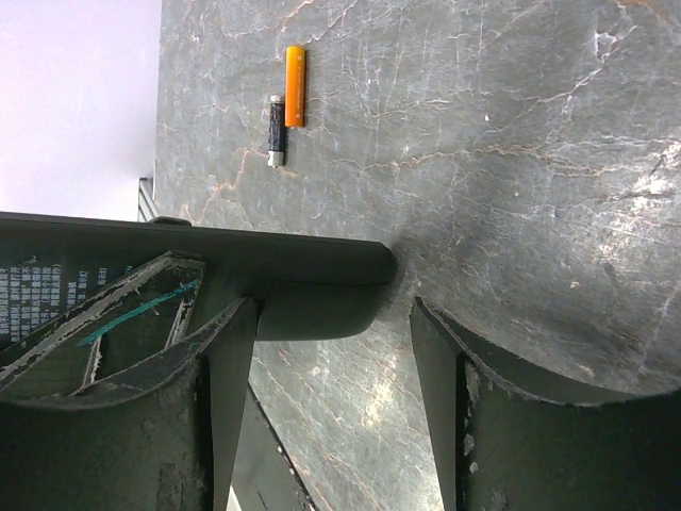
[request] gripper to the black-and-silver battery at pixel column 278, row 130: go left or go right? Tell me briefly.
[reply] left
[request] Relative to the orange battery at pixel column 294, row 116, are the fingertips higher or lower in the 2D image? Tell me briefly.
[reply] The fingertips are lower in the 2D image.
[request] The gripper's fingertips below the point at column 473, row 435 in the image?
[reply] No.
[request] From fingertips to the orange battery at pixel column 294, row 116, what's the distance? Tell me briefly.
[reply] Close to 0.130 m.
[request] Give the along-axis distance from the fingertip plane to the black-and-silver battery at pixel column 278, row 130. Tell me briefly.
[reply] That'd be 0.139 m.
